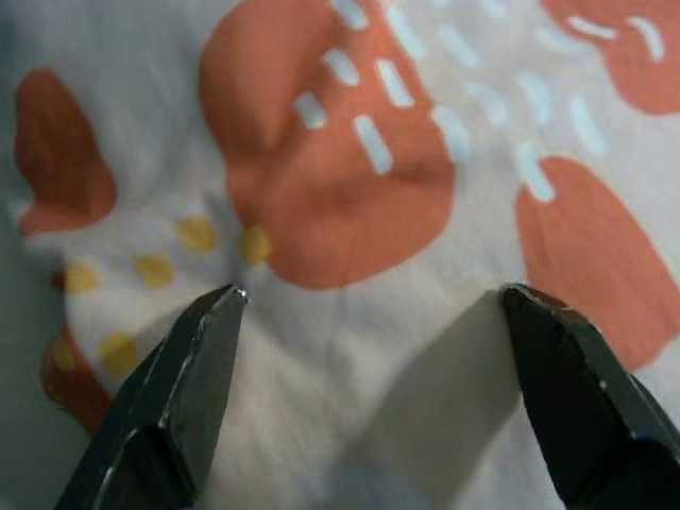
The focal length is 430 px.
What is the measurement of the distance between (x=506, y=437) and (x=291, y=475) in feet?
0.17

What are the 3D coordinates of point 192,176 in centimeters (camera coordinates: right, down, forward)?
(-4.1, -2.0, 11.6)

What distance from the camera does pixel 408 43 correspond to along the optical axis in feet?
0.40

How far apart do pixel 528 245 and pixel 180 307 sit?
3.54 inches

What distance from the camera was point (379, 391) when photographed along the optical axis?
0.345 ft

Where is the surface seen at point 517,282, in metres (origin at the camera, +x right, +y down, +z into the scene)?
(0.044, 0.008, 0.108)

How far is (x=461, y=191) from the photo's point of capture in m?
0.11

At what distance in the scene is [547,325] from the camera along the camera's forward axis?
8.8 cm

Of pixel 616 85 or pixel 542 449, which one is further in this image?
pixel 616 85

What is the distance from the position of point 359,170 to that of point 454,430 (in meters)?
0.07

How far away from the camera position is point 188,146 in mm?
120

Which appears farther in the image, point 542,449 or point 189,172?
point 189,172

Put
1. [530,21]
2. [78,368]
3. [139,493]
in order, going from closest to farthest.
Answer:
[139,493] → [78,368] → [530,21]

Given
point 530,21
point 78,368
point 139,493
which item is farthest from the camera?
point 530,21

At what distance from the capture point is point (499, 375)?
0.10 metres

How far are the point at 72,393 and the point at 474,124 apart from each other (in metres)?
0.12

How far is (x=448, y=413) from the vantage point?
0.10 metres

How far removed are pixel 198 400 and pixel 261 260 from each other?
1.60 inches

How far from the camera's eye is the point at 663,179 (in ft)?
0.39

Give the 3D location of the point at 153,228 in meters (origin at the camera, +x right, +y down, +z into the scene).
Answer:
(-0.050, -0.006, 0.113)

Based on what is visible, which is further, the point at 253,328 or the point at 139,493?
the point at 253,328

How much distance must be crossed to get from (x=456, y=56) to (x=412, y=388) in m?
0.09

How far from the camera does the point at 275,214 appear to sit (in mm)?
110
